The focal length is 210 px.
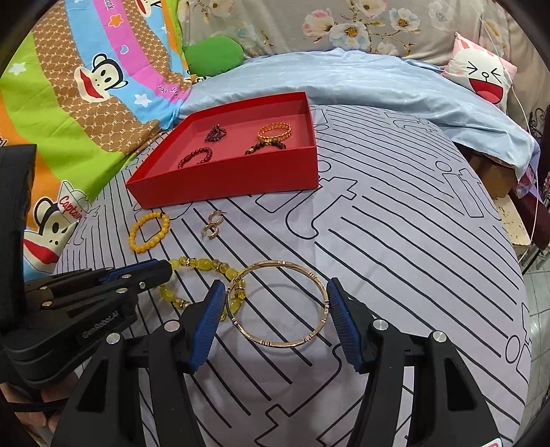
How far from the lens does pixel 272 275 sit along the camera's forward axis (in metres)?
0.169

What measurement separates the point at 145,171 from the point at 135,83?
0.507 m

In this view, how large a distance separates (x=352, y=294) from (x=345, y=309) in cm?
6.6

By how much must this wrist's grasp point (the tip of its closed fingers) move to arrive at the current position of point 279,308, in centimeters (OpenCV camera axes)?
(0.2, 2.0, 2.1)

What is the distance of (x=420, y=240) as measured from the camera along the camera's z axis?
158 mm

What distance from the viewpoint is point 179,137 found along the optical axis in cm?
34.0

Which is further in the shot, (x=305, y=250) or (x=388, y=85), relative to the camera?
(x=388, y=85)

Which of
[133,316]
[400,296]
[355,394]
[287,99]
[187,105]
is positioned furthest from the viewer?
[187,105]

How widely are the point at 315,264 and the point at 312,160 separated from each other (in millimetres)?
95

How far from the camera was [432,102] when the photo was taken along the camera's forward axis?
0.342 m

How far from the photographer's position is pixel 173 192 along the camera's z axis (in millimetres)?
231

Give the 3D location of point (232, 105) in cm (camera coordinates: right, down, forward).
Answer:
(-8.5, -24.6, 35.9)

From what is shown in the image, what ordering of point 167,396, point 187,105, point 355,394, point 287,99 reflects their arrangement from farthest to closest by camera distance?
point 187,105 → point 287,99 → point 355,394 → point 167,396

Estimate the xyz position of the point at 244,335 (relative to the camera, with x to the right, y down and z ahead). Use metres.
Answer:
(-0.022, 0.072, 0.134)

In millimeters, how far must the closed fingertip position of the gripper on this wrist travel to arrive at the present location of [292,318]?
31

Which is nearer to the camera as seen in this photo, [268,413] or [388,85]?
[268,413]

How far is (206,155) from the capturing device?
0.308m

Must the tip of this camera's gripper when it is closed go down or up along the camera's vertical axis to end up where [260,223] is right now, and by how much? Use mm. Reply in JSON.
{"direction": "up", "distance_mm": 44}

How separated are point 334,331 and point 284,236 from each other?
0.094m

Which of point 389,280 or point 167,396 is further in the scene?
point 389,280

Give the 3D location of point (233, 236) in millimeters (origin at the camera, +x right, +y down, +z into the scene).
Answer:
(-41, 5, 203)

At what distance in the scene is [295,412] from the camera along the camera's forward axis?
100 mm

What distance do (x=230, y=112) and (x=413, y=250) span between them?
39.2 cm

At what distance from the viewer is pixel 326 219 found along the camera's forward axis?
19.4 cm

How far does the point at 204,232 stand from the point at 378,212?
0.175 meters

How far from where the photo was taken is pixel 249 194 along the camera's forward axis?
0.757 feet

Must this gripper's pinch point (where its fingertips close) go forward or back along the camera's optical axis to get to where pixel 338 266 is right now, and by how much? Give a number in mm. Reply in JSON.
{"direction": "forward", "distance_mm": 33}
